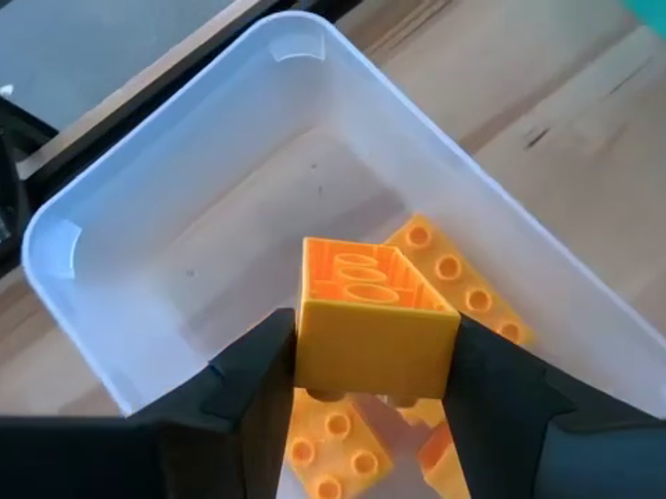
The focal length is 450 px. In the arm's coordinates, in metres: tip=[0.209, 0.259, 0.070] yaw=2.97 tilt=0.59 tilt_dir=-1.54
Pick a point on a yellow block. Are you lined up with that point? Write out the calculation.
Yellow block: at (376, 322)
Spot straight below the gripper: (368, 332)
Offset right in the picture ~ 0.003 m
Offset up in the picture ~ 0.001 m
Picture right, in the arm's axes = (cos(yaw), sin(yaw)) = (cos(2.97), sin(2.97)) = (-0.985, 0.171)
Picture up, in the arm's axes = (-sin(yaw), cos(yaw)) = (-0.171, -0.985)
Move = offset right * picture right + offset up * picture up = 0.003 * (-0.985, 0.171) + 0.001 * (-0.171, -0.985) = (-0.003, 0.000) m
New position = tip + move = (0.209, 0.259) + (-0.003, 0.000) = (0.206, 0.259) m
Distance to move = sqrt((-0.003)**2 + 0.000**2) = 0.003 m
Lined up (within 0.02 m)? 0.003 < 0.02, so yes
